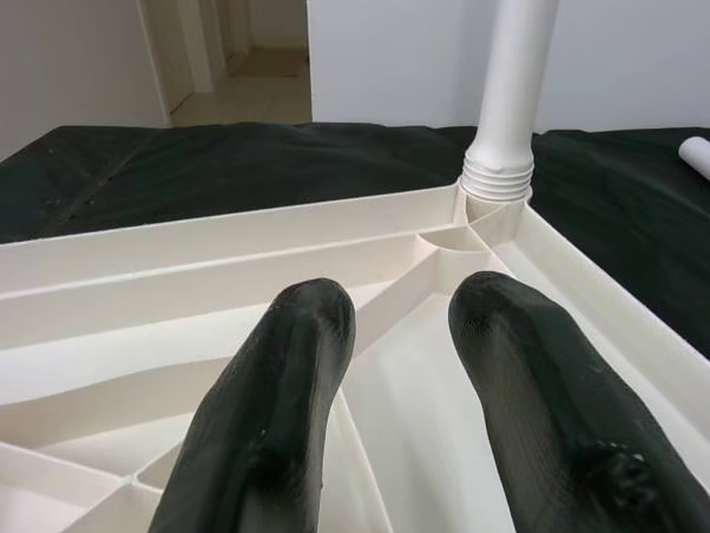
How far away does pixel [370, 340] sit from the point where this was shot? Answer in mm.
Estimated at 207 millimeters.
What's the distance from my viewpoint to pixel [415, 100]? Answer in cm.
The depth is 44 centimeters.
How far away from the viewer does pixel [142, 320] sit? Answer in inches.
8 inches.
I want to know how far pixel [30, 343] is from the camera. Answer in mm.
It's roughly 204 millimeters from the lens.
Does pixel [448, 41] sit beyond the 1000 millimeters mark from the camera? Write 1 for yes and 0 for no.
0
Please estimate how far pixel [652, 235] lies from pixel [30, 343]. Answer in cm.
Just about 34 centimeters.
